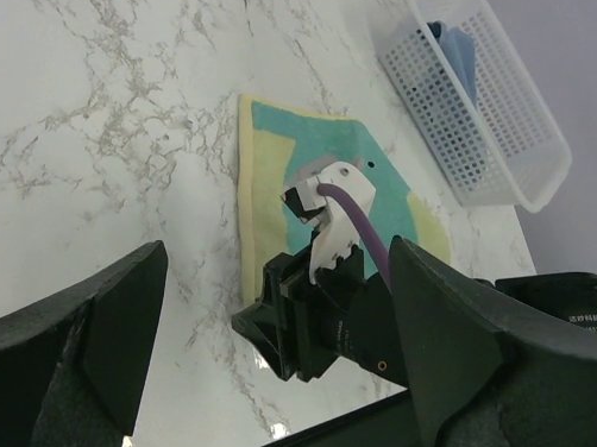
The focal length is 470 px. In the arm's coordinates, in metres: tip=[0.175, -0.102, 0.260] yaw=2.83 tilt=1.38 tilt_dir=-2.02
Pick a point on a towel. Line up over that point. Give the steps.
Towel: pixel (288, 144)
Going straight down, the gripper lands at: (72, 345)
Error right in the picture ≈ 0.191 m
Error up in the picture ≈ 0.236 m
Picture right, in the arm's axes = (cos(yaw), sin(yaw)) = (cos(2.83), sin(2.83)) = (-0.952, 0.307)
Picture up, in the arm's axes = (-sin(yaw), cos(yaw)) = (-0.307, -0.952)
Move = error right * picture right + error up * picture up = 0.191 * (-0.952, 0.307) + 0.236 * (-0.307, -0.952) = (-0.254, -0.166) m
Goal = tip + move = (0.175, -0.102) + (-0.254, -0.166) = (-0.079, -0.268) m
Length of the move = sqrt((-0.254)^2 + (-0.166)^2) = 0.303 m
Already lined up (within 0.02 m)? 0.303 >= 0.02, so no
